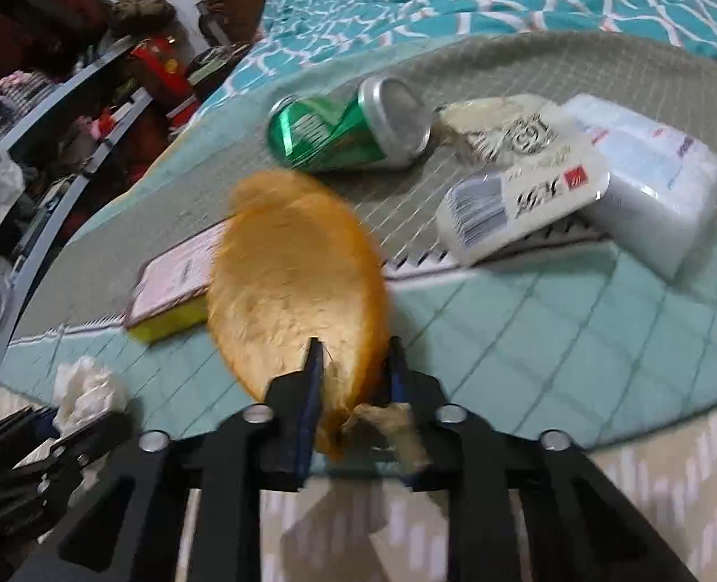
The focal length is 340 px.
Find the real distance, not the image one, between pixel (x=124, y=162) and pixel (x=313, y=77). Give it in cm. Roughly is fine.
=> About 151 centimetres.
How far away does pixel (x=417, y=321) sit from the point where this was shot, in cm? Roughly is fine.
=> About 14 centimetres.
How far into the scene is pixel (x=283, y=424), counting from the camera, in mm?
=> About 78 millimetres.
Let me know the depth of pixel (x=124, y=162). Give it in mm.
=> About 1297 millimetres.
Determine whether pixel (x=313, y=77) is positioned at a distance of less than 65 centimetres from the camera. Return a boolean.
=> True
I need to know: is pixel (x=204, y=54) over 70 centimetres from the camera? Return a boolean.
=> True
